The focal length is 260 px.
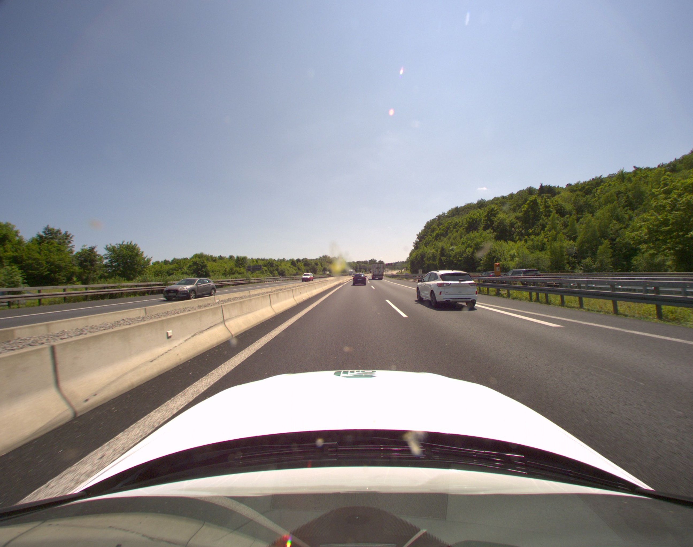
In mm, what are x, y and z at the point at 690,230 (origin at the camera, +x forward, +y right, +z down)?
(24533, 32133, -3857)

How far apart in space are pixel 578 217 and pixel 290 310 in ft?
275

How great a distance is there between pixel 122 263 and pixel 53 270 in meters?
9.87

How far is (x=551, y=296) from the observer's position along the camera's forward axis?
13321 mm

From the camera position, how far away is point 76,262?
125ft

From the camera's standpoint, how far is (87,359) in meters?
3.15

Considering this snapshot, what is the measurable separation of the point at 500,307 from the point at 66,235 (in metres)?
56.3

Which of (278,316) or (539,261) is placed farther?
(539,261)

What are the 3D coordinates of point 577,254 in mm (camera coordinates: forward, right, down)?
(59029, 51589, -3818)

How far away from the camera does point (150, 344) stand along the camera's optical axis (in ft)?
13.5

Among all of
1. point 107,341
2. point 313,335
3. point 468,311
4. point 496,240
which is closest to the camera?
point 107,341

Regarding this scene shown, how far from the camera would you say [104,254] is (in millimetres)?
44206

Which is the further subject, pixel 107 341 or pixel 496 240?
pixel 496 240

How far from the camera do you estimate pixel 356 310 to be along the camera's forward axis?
35.3ft

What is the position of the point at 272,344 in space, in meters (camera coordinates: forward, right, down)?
(5.64, -1.73, 1.56)

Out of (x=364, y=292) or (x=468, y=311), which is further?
(x=364, y=292)

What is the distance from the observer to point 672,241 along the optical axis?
2649cm

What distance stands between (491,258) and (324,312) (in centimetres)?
6126

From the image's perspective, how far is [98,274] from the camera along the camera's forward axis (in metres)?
42.6

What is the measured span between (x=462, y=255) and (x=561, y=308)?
66.2 m

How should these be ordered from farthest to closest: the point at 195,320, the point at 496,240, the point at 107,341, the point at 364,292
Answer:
the point at 496,240 > the point at 364,292 > the point at 195,320 > the point at 107,341

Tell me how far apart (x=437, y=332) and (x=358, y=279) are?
26.5 meters

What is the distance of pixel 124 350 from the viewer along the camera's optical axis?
12.0ft
